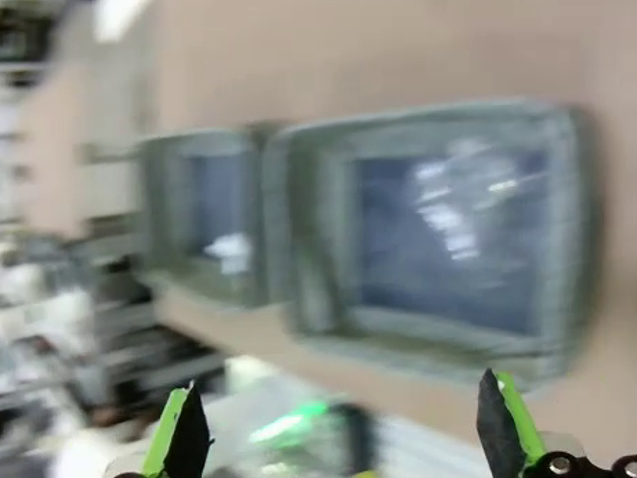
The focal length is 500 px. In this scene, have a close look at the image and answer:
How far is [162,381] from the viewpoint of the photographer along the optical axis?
1.903 m

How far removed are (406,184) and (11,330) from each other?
5.056 ft

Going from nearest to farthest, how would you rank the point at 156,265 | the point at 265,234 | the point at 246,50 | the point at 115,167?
1. the point at 265,234
2. the point at 246,50
3. the point at 156,265
4. the point at 115,167

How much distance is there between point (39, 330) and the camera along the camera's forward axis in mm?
1546

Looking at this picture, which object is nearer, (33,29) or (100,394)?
(100,394)

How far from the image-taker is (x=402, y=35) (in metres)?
0.477

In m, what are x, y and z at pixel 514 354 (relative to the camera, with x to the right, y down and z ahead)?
(0.171, 0.099, 0.409)

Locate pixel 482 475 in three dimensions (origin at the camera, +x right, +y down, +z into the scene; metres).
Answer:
(0.225, 0.319, 0.610)

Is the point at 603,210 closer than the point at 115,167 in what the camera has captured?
Yes

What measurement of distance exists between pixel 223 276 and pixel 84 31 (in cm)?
355.9

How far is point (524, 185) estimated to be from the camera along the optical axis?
1.309 feet

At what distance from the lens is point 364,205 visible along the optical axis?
52.9 centimetres

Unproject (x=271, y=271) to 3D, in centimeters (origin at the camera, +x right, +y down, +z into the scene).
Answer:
(-5.6, 3.9, 60.1)

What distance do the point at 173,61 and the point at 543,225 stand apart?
0.670m

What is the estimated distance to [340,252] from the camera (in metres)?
0.547

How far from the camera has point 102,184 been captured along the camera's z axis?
270.9cm

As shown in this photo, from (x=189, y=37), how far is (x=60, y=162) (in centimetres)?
117.2

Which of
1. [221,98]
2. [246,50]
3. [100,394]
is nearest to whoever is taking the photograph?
[246,50]

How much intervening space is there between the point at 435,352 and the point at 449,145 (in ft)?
0.619

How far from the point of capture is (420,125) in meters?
0.453

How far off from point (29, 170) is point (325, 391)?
1.875 meters

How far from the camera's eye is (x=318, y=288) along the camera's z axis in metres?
0.535

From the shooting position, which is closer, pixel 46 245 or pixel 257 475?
pixel 257 475
